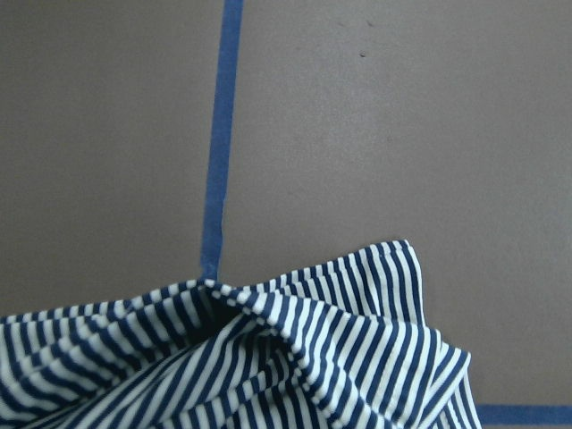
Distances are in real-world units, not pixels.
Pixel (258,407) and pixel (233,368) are 0.022m apart.
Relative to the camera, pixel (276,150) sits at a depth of 0.210m.
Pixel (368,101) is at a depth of 0.228m.
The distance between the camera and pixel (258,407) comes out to 0.181m.
